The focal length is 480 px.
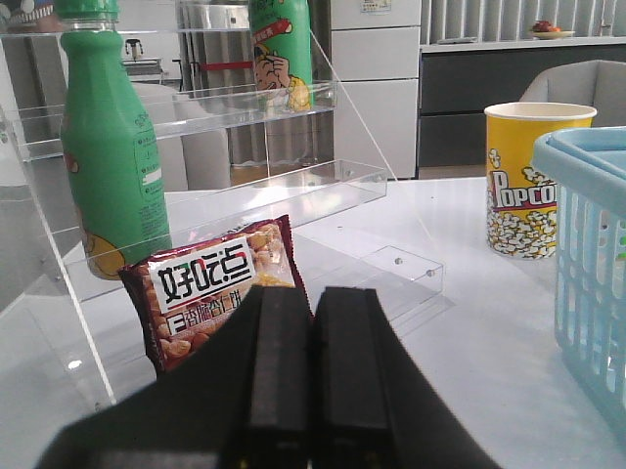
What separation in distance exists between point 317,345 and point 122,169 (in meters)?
0.294

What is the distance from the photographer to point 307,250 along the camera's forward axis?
2.140 feet

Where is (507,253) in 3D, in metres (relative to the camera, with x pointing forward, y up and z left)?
(0.602, -0.051, -0.242)

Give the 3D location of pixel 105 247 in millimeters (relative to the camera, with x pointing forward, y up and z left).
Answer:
(360, -26, 156)

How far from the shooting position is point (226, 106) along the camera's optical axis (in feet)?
1.510

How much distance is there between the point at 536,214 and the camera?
568mm

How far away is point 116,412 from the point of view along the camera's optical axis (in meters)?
0.065

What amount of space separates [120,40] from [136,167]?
8.9 centimetres

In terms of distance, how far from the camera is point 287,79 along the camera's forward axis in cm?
52.0

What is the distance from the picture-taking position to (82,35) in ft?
1.047

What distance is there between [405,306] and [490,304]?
88 mm

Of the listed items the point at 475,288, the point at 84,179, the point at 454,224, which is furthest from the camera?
the point at 454,224

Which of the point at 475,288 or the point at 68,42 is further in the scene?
the point at 475,288

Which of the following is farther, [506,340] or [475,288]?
[475,288]

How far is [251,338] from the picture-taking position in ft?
0.296

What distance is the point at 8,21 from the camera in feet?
1.341

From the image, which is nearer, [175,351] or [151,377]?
[175,351]

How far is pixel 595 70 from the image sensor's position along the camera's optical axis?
4.968 ft

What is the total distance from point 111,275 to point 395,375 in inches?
12.93

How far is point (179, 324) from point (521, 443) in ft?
0.828

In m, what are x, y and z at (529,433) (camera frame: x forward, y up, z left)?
(0.341, -0.156, -0.152)

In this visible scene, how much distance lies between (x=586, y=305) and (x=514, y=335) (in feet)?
0.348

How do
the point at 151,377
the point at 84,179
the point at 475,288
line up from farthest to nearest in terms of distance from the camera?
the point at 475,288, the point at 151,377, the point at 84,179
